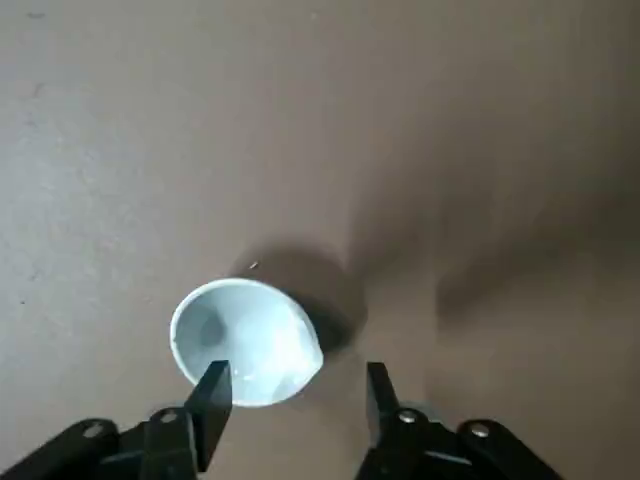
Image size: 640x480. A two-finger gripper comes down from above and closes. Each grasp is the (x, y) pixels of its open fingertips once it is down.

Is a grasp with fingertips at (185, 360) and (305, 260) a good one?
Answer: Yes

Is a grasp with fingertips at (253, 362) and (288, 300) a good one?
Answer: No

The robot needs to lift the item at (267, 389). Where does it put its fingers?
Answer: [[167, 285], [340, 361]]

